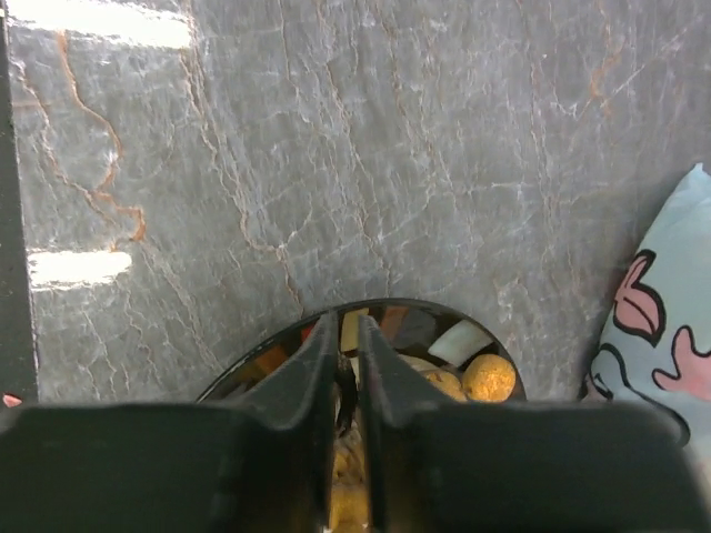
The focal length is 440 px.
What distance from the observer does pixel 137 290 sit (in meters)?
0.184

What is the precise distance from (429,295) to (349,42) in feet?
0.448

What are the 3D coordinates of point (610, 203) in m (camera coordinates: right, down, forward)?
(0.176, -0.044, 0.294)

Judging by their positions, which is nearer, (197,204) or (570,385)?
(197,204)

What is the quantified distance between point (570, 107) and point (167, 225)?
0.239m

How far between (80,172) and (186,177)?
1.52 inches

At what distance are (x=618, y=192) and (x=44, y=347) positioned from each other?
1.116ft

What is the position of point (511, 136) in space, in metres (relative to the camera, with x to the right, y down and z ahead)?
(0.091, -0.075, 0.248)

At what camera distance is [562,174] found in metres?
0.270

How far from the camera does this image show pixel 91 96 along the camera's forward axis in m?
0.164

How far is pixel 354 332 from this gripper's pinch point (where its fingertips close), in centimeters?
5.7

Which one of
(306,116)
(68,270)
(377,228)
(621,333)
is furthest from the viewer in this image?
(621,333)

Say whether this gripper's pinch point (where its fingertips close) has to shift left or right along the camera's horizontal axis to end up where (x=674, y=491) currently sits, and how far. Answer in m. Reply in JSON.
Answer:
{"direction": "right", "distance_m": 0.024}

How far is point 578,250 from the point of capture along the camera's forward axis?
290mm

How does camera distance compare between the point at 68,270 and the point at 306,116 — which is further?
the point at 306,116

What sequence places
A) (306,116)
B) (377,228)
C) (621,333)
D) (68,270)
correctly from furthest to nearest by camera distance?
(621,333) → (377,228) → (306,116) → (68,270)

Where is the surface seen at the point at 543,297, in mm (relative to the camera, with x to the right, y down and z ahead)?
(126, 20, 285)

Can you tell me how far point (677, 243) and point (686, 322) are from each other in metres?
0.053

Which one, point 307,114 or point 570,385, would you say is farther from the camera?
point 570,385

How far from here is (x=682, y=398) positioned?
238 mm

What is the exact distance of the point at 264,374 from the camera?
0.307 ft

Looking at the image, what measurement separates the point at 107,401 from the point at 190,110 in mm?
130

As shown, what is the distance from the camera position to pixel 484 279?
0.857 ft

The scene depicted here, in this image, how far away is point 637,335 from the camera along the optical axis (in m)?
0.269

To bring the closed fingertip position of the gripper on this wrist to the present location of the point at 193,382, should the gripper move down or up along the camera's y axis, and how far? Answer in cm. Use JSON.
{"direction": "down", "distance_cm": 3.3}

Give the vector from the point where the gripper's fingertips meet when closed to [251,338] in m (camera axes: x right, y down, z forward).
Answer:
(-0.047, 0.013, 0.059)

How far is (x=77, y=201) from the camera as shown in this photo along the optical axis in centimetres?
16.9
